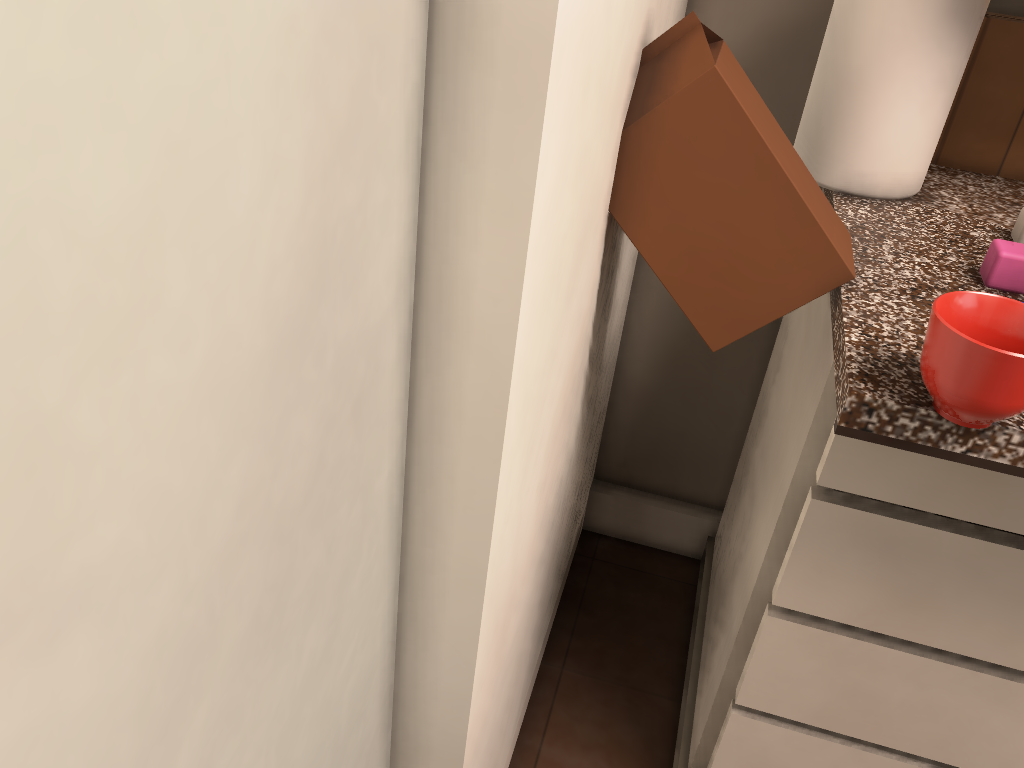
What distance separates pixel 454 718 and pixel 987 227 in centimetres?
89.8

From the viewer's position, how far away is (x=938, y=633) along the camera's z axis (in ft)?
3.524

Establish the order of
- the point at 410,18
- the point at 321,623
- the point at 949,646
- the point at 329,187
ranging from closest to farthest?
the point at 329,187 → the point at 410,18 → the point at 321,623 → the point at 949,646

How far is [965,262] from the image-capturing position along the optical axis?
3.507 ft

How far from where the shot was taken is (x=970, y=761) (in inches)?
45.83

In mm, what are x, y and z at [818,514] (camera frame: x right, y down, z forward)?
(346, 147, 1033)

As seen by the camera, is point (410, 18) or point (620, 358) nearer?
point (410, 18)

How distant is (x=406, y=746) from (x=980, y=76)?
117.2cm

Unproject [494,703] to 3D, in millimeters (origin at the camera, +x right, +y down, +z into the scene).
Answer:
(-20, 363, 1039)

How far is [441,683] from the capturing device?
2.730 feet

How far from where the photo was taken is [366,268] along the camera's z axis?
524 millimetres

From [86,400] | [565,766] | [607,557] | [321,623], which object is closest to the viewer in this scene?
[86,400]

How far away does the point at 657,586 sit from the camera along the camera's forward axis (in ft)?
6.113

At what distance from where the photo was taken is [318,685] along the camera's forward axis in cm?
62.0

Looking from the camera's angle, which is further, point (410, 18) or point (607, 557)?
point (607, 557)

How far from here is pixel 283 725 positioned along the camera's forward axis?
1.863 feet

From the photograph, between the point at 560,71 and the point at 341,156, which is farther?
the point at 560,71

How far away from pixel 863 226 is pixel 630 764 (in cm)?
94.1

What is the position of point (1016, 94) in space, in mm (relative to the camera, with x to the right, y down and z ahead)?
(715, -410, 1295)

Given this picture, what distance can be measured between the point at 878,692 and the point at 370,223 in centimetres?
95.7

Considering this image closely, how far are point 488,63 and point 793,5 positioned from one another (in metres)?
1.044

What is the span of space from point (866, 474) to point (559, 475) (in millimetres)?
370

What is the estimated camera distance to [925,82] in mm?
1126
